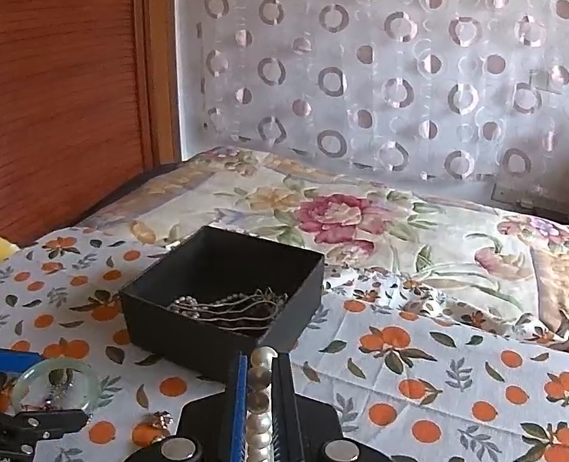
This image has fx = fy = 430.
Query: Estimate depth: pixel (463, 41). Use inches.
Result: 67.0 inches
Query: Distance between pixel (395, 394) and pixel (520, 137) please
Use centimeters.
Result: 188.9 centimeters
